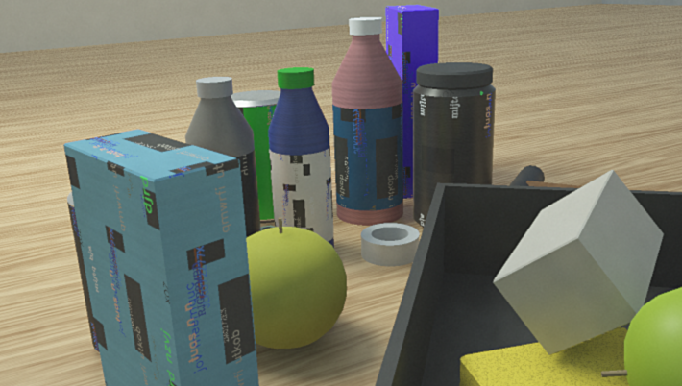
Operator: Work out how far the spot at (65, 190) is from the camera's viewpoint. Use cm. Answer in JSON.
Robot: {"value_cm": 77.3}
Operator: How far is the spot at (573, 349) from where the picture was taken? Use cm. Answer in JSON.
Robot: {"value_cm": 34.0}
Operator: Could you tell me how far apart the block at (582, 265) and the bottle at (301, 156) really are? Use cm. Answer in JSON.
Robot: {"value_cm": 27.0}
